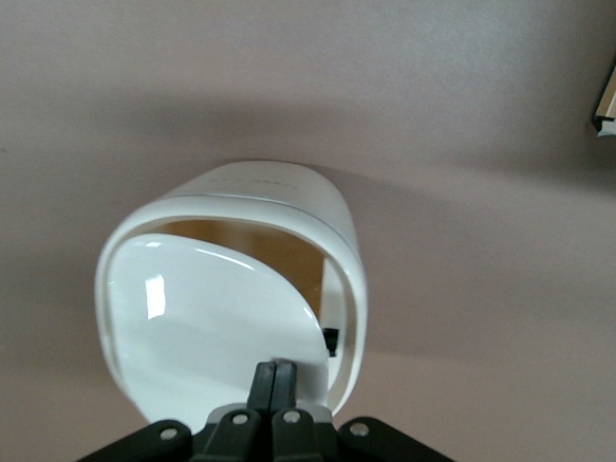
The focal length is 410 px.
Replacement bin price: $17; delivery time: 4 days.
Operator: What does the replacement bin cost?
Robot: $17
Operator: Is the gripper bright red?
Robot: No, it's black.
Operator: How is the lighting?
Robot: Rather dim, with soft shadows.
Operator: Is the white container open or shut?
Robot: The white container is open.
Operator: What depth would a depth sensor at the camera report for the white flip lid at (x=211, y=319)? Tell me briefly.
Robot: Its depth is about 7 inches.
